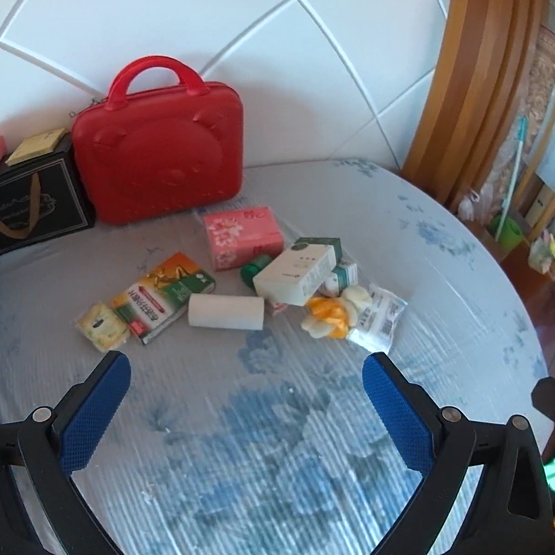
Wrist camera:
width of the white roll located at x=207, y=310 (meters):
0.045
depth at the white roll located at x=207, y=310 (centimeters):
37.1
